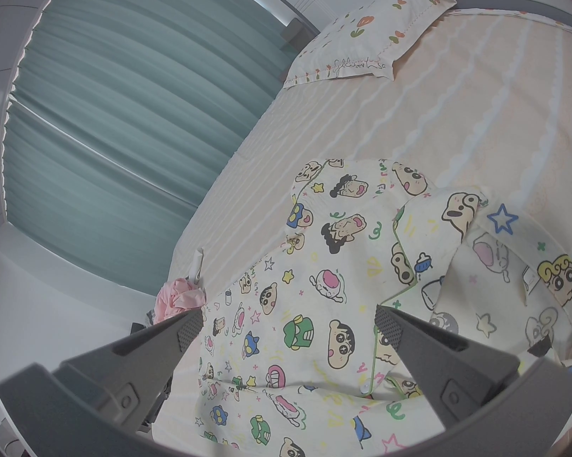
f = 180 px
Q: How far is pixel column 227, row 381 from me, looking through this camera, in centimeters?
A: 27.7 cm
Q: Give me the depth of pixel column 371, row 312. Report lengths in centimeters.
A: 16.1 cm
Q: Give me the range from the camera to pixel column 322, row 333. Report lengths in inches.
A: 7.9 in
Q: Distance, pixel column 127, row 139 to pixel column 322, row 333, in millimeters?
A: 1747 mm
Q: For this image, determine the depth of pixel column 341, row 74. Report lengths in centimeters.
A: 39.1 cm
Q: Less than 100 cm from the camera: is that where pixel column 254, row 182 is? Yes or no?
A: Yes
